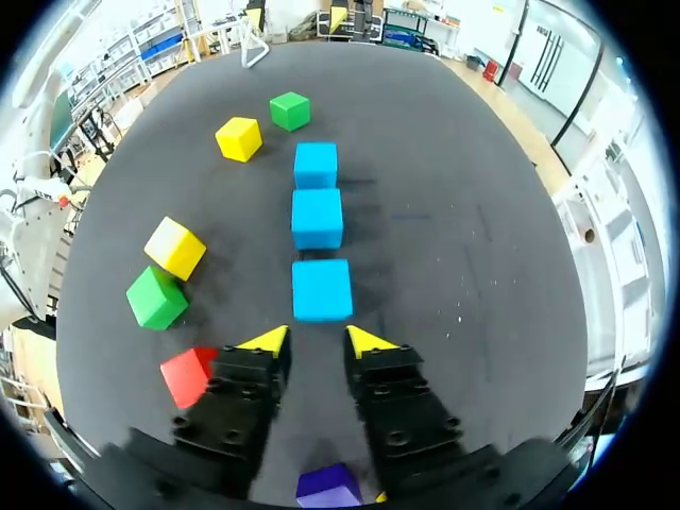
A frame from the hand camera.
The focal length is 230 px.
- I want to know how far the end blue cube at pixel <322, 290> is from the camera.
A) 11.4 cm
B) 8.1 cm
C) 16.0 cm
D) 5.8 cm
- A)
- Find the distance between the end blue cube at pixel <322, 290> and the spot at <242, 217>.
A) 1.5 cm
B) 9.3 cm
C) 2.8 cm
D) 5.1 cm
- B)
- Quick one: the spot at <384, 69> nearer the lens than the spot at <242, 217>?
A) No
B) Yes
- A)
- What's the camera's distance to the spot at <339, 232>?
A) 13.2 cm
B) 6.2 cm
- A)
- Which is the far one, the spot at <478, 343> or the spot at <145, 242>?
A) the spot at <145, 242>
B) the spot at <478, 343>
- A)
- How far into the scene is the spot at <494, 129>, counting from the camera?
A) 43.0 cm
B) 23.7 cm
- B)
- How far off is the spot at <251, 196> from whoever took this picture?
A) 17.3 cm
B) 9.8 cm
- A)
